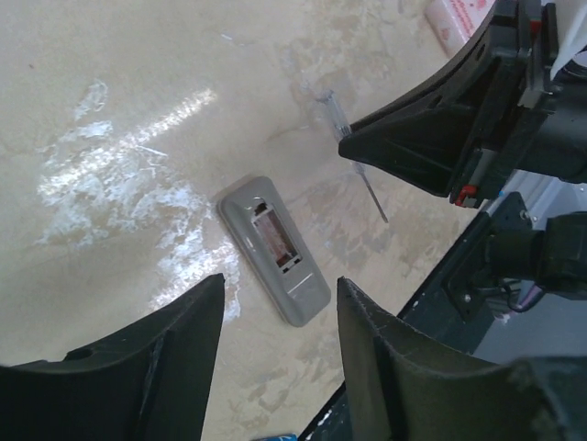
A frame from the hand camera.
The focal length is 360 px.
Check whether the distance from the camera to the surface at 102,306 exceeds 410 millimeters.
No
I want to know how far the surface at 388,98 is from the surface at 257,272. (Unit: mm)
roughly 237 millimeters
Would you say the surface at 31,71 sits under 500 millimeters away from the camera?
Yes
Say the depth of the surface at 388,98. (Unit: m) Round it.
0.39 meters, roughly.
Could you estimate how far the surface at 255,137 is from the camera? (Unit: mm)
I'd estimate 307 millimeters.
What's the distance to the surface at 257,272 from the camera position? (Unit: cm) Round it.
Its depth is about 30 centimeters.
